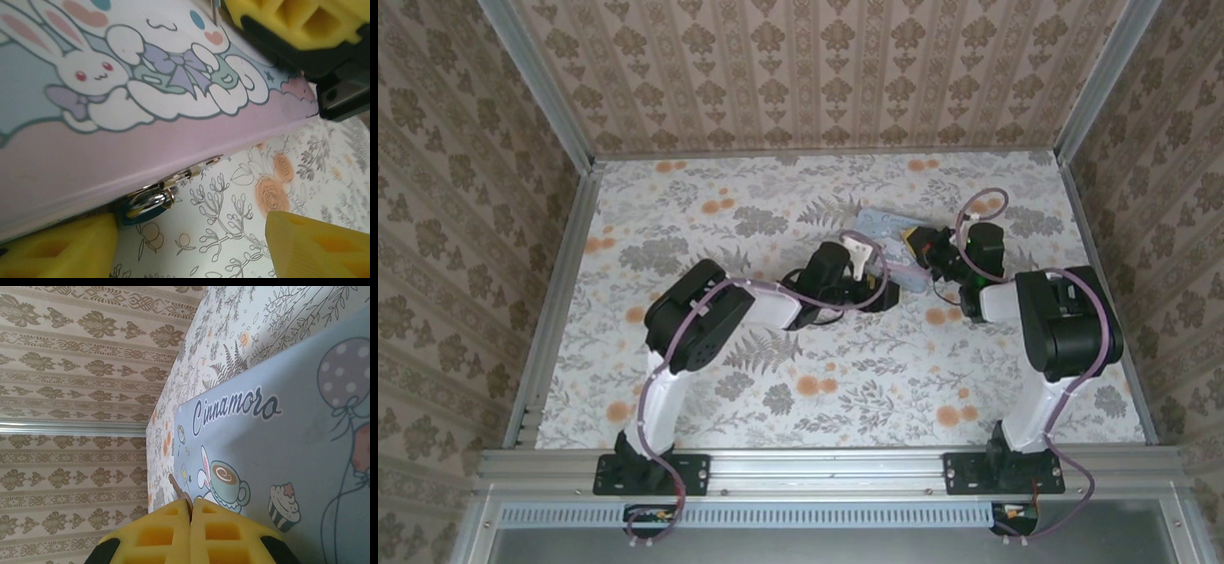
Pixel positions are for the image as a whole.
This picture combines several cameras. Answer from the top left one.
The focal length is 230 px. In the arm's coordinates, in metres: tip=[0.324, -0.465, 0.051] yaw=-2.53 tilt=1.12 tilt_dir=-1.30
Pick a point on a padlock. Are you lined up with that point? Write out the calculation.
Padlock: pixel (140, 206)
Spot straight below the gripper: (157, 233)
Offset right in the picture: about -0.022 m
Offset up in the picture: about 0.004 m
Picture right, in the arm's axes = (cos(yaw), sin(yaw)) = (cos(-2.53), sin(-2.53)) = (-0.819, -0.574)
Picture up, in the arm's axes = (-sin(yaw), cos(yaw)) = (0.574, -0.819)
Move = offset right * picture right + offset up * picture up = -0.022 * (-0.819, -0.574) + 0.004 * (0.574, -0.819) = (0.020, 0.009) m
New position = tip + move = (0.324, -0.465) + (0.020, 0.009) = (0.344, -0.456) m
Length of the move = sqrt(0.020^2 + 0.009^2) = 0.022 m
Lined up (within 0.02 m)? 0.022 >= 0.02, so no
